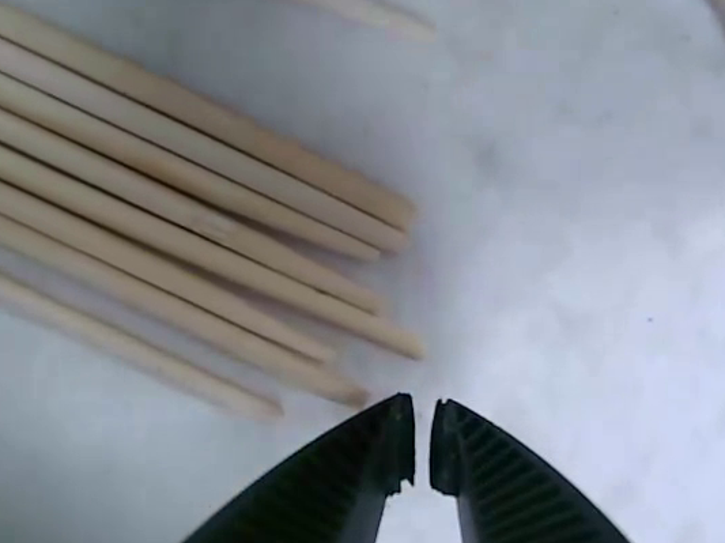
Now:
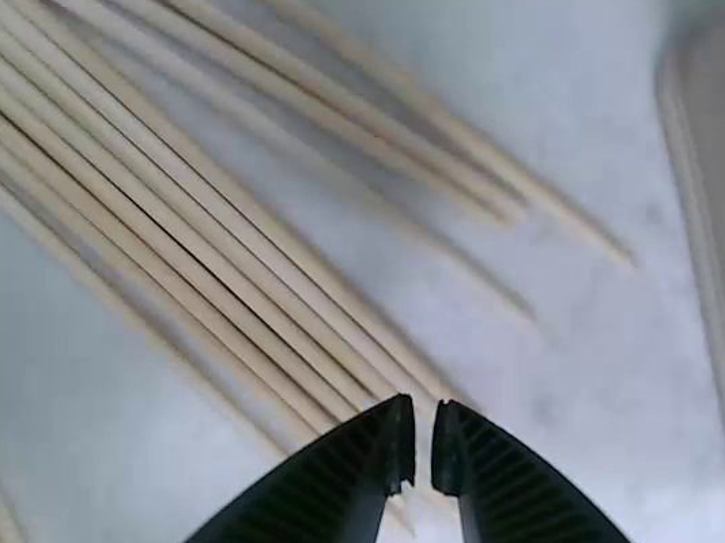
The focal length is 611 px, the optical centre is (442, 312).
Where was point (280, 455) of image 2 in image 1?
[158, 359]
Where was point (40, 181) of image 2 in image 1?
out of view
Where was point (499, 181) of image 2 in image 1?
out of view
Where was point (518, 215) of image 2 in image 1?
out of view
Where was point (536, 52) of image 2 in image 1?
out of view
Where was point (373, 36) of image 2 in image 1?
out of view
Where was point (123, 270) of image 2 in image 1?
out of view
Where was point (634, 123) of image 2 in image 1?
out of view
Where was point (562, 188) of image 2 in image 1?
out of view
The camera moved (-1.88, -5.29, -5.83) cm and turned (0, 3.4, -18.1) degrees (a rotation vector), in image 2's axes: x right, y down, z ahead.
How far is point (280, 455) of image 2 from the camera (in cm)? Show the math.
Match in image 1: (158, 359)
Lens distortion: small
Corrected for the turn = (158, 359) rotated by (0, -3.4, 18.1) degrees = (113, 261)
Disparity in y = 261 - 455 = -194 px
Pixels from centre = 261 - 312 = -51 px
Depth = (focal length * move down - pixels from centre * move ahead) / disparity = (611 * (-5.29) - (-51) * (-5.83)) / (-194) = (-3232.19 - 297.33) / (-194) = -3529.52 / (-194) = 18.2 cm
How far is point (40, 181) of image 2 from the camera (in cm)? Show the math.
Match in image 1: out of view, so can't triangulate
Depth by eye ≈ 15.9 cm
